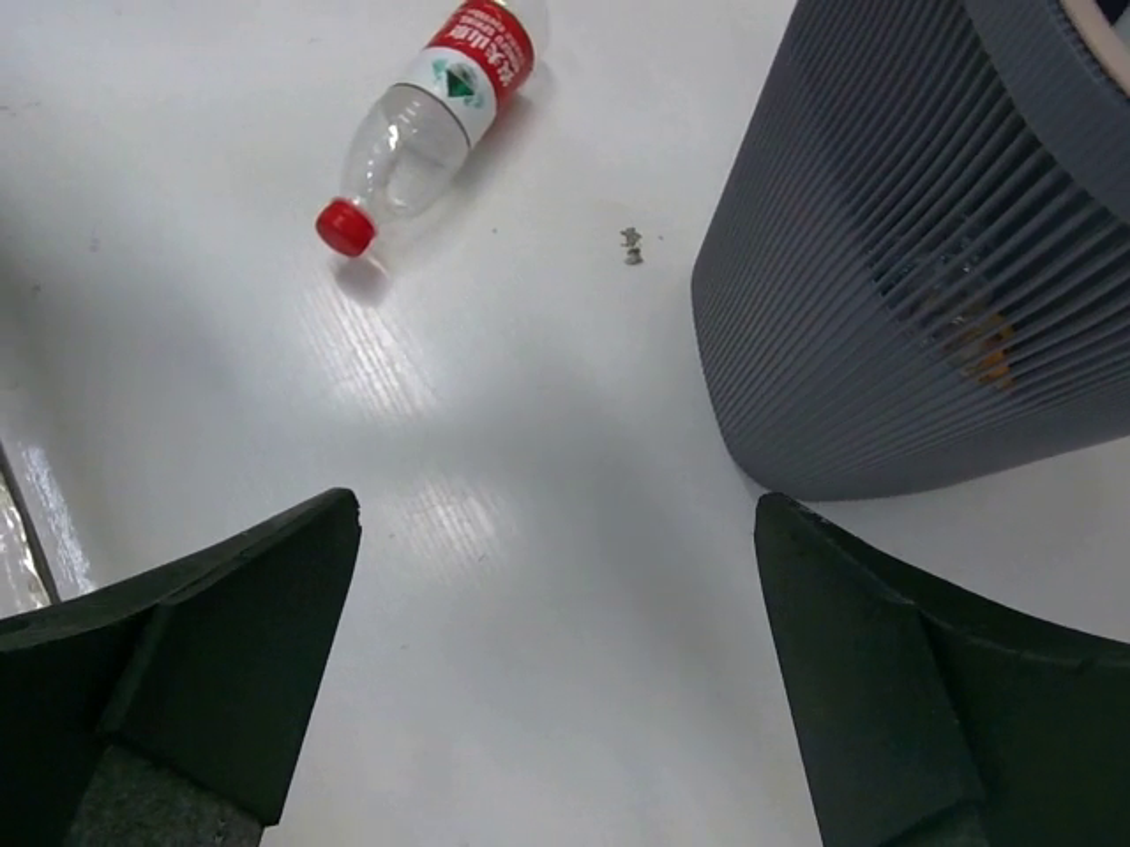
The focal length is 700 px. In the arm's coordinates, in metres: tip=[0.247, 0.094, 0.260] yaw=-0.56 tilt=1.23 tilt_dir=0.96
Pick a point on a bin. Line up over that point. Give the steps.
Bin: at (919, 265)
Where the gripper would land: (502, 610)
Error right in the picture: about 0.119 m
Error up in the picture: about 0.090 m
Picture right, in the arm's axes = (cos(yaw), sin(yaw)) = (cos(-0.56), sin(-0.56)) = (0.847, -0.531)
Picture up, in the arm's axes = (-sin(yaw), cos(yaw)) = (0.531, 0.847)
Move = error right * picture right + error up * picture up = 0.119 * (0.847, -0.531) + 0.090 * (0.531, 0.847) = (0.149, 0.013) m
Goal = tip + move = (0.247, 0.094) + (0.149, 0.013) = (0.396, 0.107) m
Distance to move = sqrt(0.149^2 + 0.013^2) = 0.150 m
Already lined up (within 0.02 m)? 0.150 >= 0.02, so no
